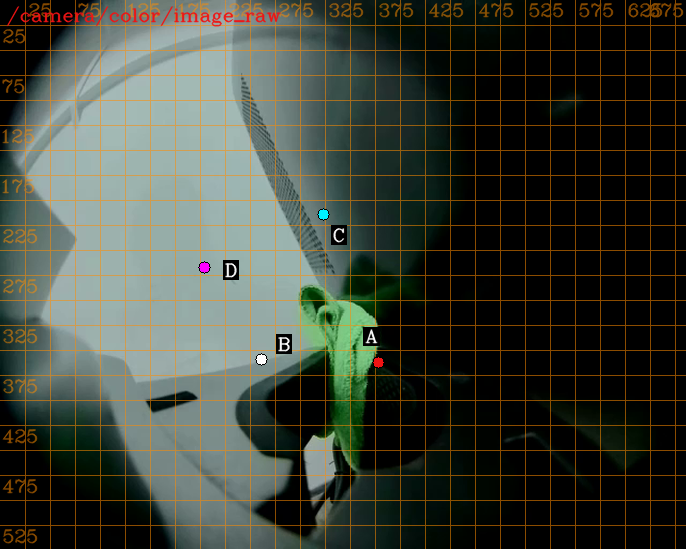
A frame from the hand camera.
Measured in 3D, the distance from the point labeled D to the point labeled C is 0.38 m.
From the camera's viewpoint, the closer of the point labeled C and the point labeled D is the point labeled C.
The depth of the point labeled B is 0.35 m.
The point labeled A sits 0.08 m from the camera.
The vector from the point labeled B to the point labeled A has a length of 0.39 m.
